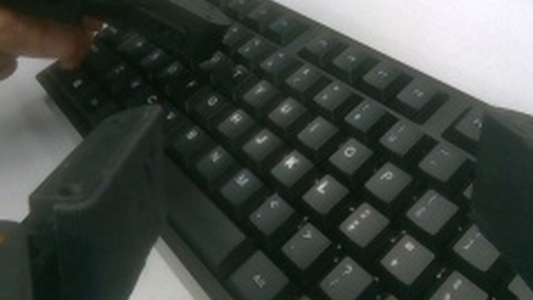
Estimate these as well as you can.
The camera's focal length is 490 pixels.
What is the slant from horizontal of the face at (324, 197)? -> approx. 2 degrees
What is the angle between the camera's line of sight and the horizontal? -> approx. 49 degrees
